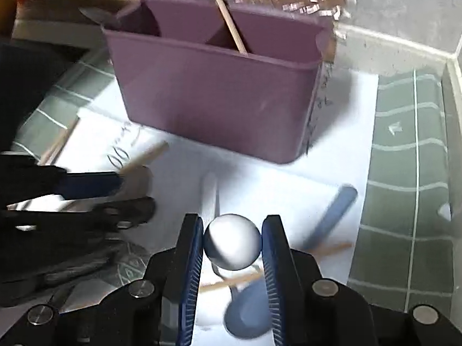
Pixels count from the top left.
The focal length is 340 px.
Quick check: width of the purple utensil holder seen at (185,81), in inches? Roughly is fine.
approx. 5in

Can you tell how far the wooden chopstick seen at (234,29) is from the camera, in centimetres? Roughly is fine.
approx. 29cm

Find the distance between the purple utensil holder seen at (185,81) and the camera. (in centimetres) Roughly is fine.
approx. 27cm

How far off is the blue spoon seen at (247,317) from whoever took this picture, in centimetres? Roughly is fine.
approx. 20cm

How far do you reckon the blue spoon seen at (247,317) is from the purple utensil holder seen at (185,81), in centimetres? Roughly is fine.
approx. 19cm

